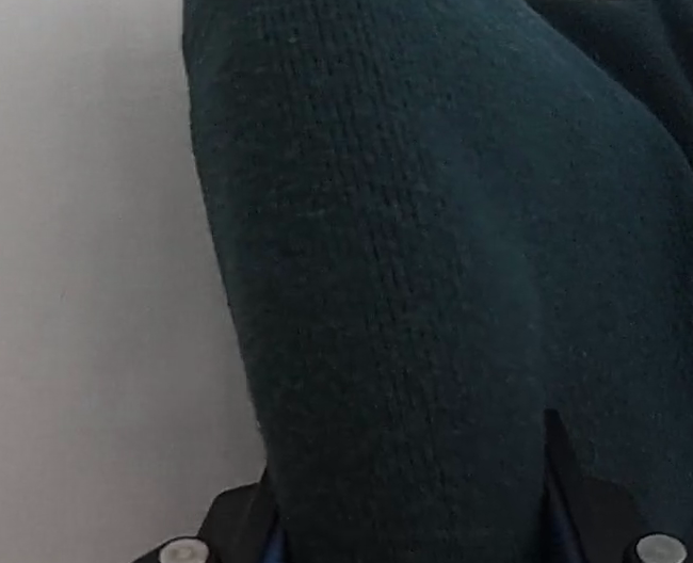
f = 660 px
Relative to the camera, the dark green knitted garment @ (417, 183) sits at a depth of 9.2 centimeters.
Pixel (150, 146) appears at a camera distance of 21.9 centimeters.
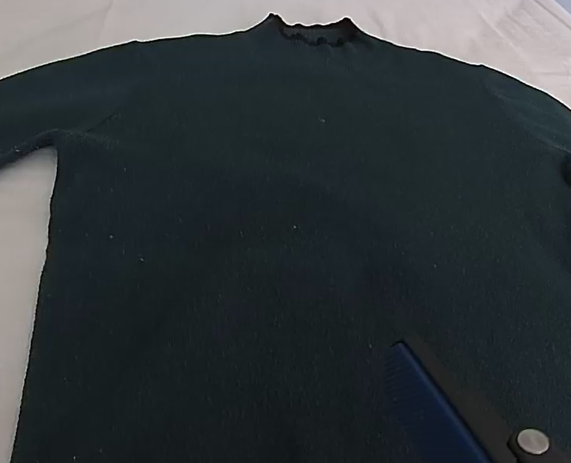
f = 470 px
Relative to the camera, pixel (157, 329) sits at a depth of 27.0 centimeters.
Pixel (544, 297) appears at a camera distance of 32.4 centimeters.
